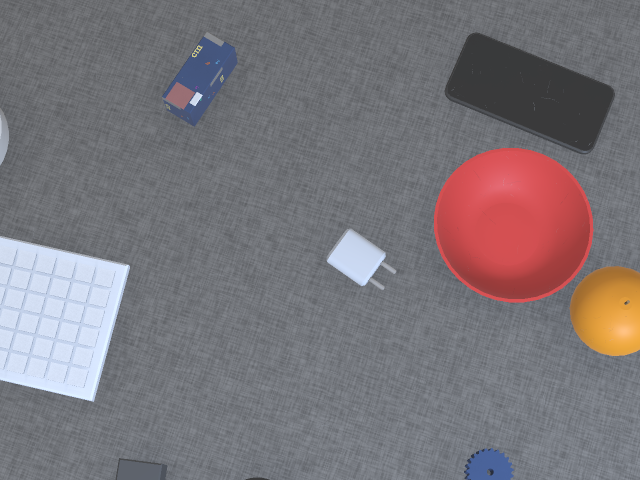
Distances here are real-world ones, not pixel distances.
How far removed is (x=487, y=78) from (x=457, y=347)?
0.264 metres

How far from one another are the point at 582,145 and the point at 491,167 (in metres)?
0.096

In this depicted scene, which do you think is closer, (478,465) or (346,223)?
(478,465)

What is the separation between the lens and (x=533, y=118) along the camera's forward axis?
1.157 meters

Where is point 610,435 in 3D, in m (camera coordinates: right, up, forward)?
(0.266, -0.179, 1.097)

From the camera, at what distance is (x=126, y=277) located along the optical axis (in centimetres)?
112.5

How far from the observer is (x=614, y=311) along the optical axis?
1.048 m

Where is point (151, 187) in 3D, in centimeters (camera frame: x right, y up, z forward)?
(-16.2, 5.0, 115.1)

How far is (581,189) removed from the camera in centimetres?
110.5

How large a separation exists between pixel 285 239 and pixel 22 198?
0.838 feet

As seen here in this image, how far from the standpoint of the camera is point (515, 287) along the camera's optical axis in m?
1.110

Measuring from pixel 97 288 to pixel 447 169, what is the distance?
0.350 metres

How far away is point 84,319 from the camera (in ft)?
3.625

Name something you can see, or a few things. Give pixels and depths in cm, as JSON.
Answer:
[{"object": "box", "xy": [200, 78], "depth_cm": 113.3}, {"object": "gear", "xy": [490, 464], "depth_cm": 106.9}]

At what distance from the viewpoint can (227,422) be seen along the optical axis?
1.100 m

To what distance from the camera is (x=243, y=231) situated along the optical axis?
114.1 cm

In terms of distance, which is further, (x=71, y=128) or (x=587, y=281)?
(x=71, y=128)
